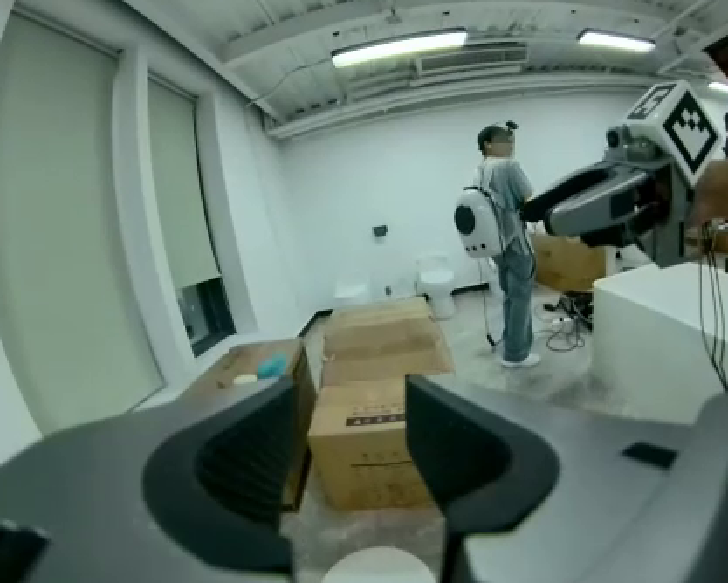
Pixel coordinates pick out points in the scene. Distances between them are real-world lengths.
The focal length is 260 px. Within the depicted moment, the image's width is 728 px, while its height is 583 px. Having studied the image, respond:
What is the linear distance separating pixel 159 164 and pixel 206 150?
53.2 cm

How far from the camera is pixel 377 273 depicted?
3423 millimetres

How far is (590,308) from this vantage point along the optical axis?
1844mm

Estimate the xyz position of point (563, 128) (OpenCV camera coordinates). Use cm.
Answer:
(280.1, -214.4, 271.5)

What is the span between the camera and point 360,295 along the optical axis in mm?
2851

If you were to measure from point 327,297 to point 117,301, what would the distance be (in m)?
2.593

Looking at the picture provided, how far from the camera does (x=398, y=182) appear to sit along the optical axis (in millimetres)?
3101

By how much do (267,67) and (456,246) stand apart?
2.973m

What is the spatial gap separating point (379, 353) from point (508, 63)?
127.51 inches

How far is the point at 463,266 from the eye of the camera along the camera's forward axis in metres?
3.323

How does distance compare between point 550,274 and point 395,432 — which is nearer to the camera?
point 395,432

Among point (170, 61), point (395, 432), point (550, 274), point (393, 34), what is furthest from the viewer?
point (550, 274)

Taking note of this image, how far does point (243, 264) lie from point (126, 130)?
1287 millimetres

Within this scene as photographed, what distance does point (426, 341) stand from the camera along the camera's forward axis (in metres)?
1.193

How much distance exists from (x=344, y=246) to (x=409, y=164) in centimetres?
134.3

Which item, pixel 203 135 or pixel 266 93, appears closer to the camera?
pixel 203 135

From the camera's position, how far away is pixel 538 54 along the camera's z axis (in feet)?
7.194

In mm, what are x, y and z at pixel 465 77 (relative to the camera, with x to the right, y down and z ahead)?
(1187, -2376, 2291)

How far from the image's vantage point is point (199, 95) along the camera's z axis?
1633 millimetres

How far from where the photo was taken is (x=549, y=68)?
2.525m

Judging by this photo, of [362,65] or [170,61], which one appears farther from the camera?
[362,65]

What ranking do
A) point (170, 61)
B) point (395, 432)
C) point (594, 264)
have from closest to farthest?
point (395, 432) → point (170, 61) → point (594, 264)

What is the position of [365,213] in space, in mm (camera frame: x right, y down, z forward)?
(25, -983, 3231)
